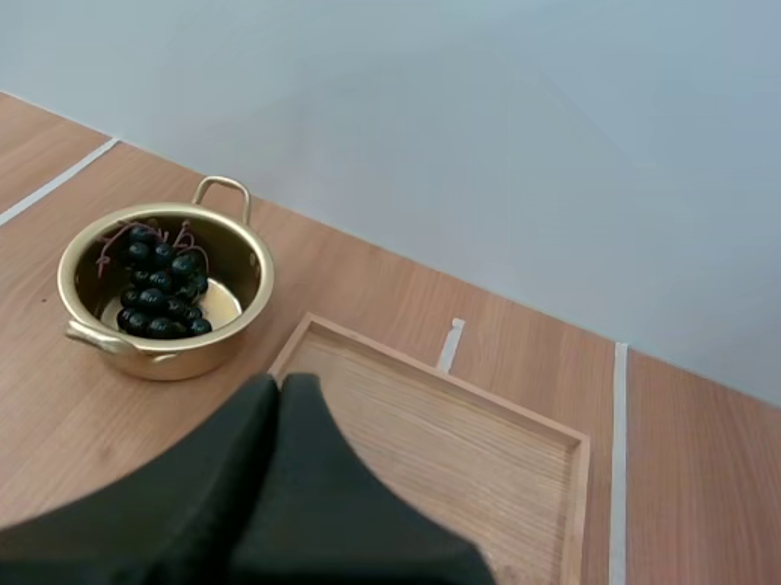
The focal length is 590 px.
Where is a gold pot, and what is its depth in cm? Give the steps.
Pixel: (243, 269)
Edge pixels: (66, 327), (268, 252)
Span in the image = √((268 − 66)² + (327 − 252)²) = 215 px
Real span ≈ 16.8 cm
Depth = focal length × real span / span in the image = 590 × 16.8 / 215 = 46.1 cm
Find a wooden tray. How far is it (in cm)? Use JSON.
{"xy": [493, 469], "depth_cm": 45.2}
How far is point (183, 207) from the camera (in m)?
0.52
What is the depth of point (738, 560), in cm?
44.1
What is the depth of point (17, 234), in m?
0.56
